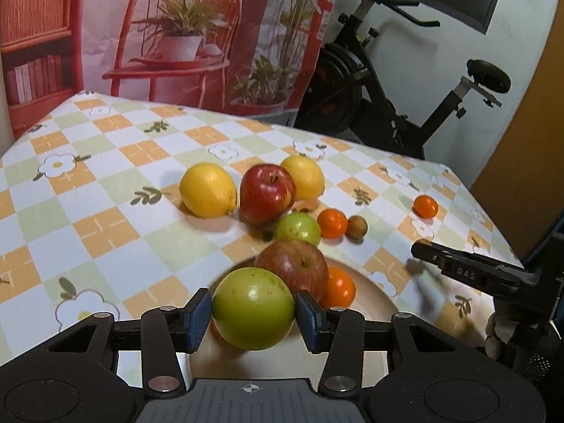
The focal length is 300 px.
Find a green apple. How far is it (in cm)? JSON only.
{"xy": [252, 311], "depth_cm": 13.7}
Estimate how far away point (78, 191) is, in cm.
30.8
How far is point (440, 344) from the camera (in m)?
0.071
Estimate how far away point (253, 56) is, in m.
1.002
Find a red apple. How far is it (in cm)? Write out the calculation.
Pixel: (267, 188)
Edges: (267, 164), (267, 223)
Span in the image = 223 - 164 = 59 px
Real span ~ 6.3 cm
Depth = focal length * real span / span in the image = 300 * 6.3 / 59 = 32.0 cm
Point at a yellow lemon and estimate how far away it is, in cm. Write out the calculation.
Pixel: (207, 190)
Edges: (198, 163), (216, 217)
Span in the image = sqrt((216 - 198)**2 + (217 - 163)**2) = 57 px
Real span ~ 5.9 cm
Depth = focal length * real span / span in the image = 300 * 5.9 / 57 = 31.1 cm
